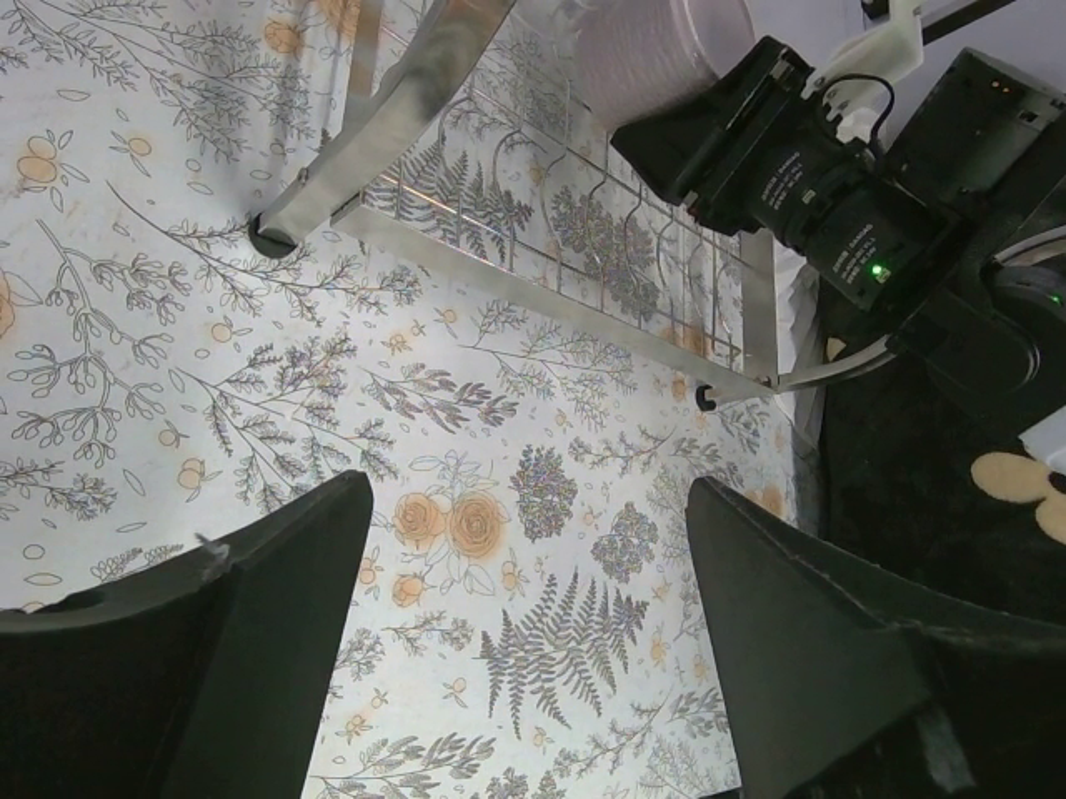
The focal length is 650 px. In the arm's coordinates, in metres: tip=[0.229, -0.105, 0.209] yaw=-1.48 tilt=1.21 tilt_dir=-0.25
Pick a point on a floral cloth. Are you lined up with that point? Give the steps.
Floral cloth: at (194, 378)
Spot straight below the gripper: (232, 514)
Error right in the image ≈ -0.023 m
Error up in the image ≈ 0.060 m
Image right, in the arm's axes = (cos(yaw), sin(yaw)) = (cos(-1.48), sin(-1.48)) = (0.091, -0.996)
Image up, in the arm's axes = (-sin(yaw), cos(yaw)) = (0.996, 0.091)
Move = error right × image right + error up × image up = -0.023 × (0.091, -0.996) + 0.060 × (0.996, 0.091) = (0.058, 0.028) m
New position = tip + move = (0.229, -0.105) + (0.058, 0.028) = (0.287, -0.077) m
Distance to move = √(0.058² + 0.028²) = 0.064 m
Lined up (within 0.02 m)? 0.064 ≥ 0.02, so no
